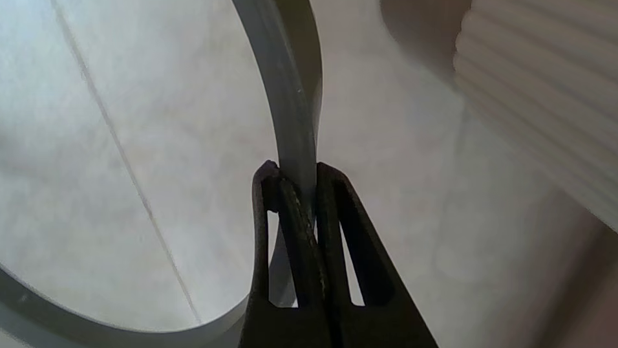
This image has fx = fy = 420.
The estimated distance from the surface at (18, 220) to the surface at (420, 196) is thirty-nine centimetres.
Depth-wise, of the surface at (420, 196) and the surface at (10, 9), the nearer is the surface at (10, 9).
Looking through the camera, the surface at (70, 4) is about twenty-five centimetres away.
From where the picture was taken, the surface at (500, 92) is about twenty-two centimetres away.
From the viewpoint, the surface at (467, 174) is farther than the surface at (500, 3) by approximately twenty-six centimetres.
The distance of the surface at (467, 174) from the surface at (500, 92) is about twenty-six centimetres.
